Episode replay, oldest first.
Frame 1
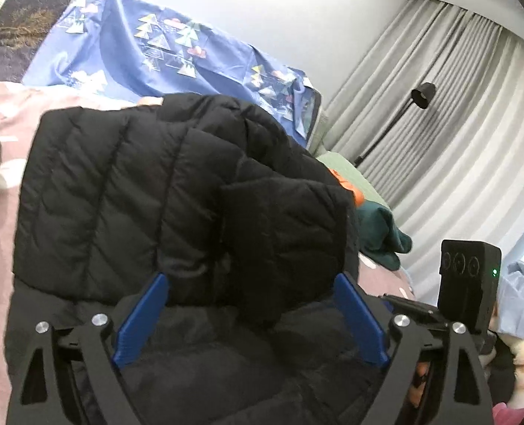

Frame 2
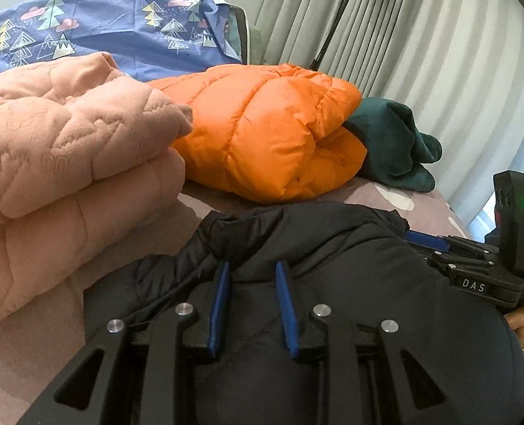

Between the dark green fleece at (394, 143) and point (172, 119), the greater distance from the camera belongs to the dark green fleece at (394, 143).
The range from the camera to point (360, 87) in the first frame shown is 4.8 feet.
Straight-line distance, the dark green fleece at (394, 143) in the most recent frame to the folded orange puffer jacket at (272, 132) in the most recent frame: 0.7 feet.
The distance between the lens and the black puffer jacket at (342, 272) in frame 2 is 0.4 feet.
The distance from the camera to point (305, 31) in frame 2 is 3.2 feet.
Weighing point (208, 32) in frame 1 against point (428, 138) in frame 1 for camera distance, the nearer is point (208, 32) in frame 1.
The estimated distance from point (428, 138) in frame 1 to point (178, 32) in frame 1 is 4.8 feet.
